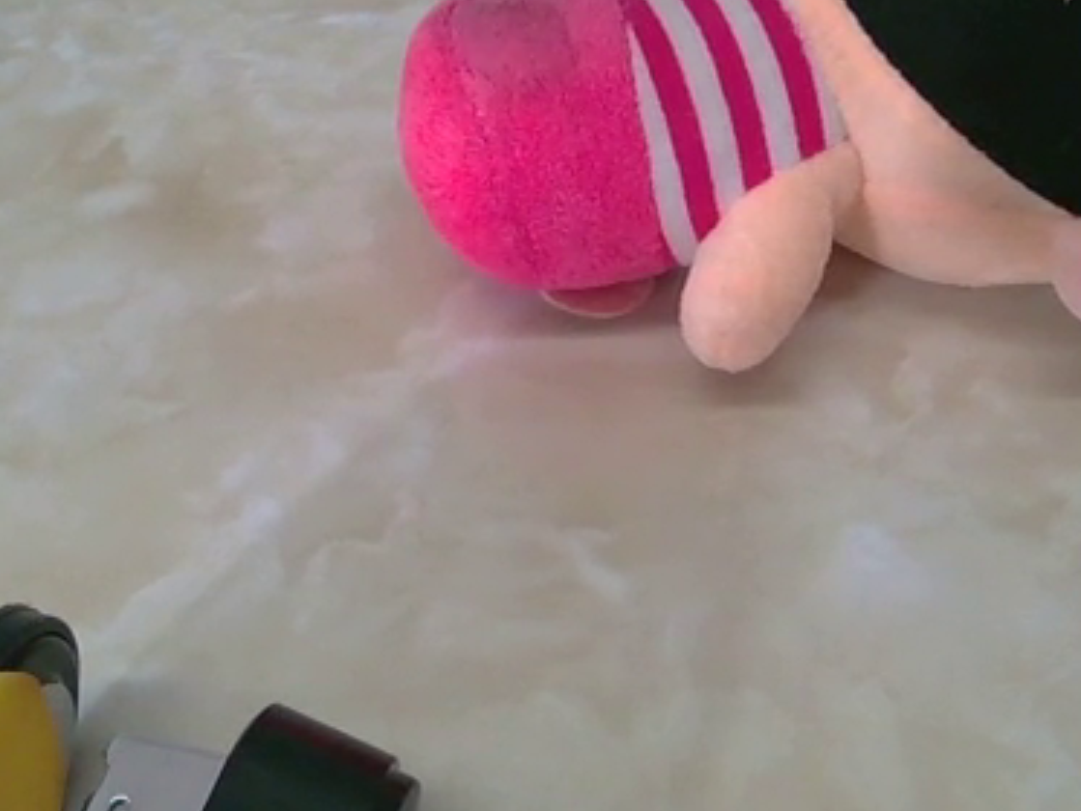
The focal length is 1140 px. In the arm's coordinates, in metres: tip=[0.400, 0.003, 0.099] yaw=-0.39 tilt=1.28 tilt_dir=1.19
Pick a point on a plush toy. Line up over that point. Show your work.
Plush toy: at (847, 73)
Spot straight below the gripper: below the picture
Gap right in the picture: about 0.042 m
Gap up in the picture: about 0.142 m
Picture right, in the arm's axes = (cos(yaw), sin(yaw)) = (cos(-0.39), sin(-0.39)) = (0.925, -0.380)
Picture up, in the arm's axes = (-sin(yaw), cos(yaw)) = (0.380, 0.925)
Move = gap right * picture right + gap up * picture up = 0.042 * (0.925, -0.380) + 0.142 * (0.380, 0.925) = (0.093, 0.115) m
Goal = tip + move = (0.400, 0.003) + (0.093, 0.115) = (0.493, 0.118) m
Distance to move = sqrt(0.093^2 + 0.115^2) = 0.148 m
Lined up to begin with (within 0.02 m)? 0.148 >= 0.02, so no
